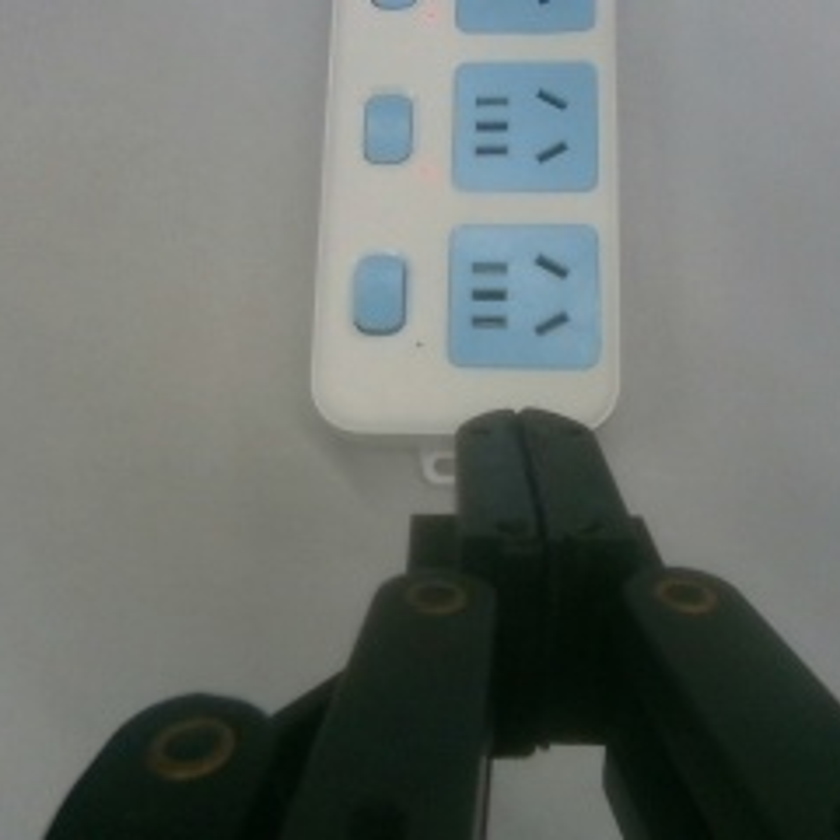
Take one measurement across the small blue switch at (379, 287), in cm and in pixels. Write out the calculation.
Real span ~ 1.8 cm
Endpoints: (379, 257), (379, 334)
Apparent span = 334 - 257 = 77 px
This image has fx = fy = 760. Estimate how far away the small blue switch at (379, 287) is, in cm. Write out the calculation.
Depth = focal length * real span / apparent span = 760 * 1.8 / 77 = 17.8 cm
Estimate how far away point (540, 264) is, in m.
0.176
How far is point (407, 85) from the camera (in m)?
0.186
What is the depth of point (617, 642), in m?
0.075
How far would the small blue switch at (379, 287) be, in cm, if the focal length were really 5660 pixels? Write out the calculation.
Depth = focal length * real span / apparent span = 5660 * 1.8 / 77 = 132.3 cm
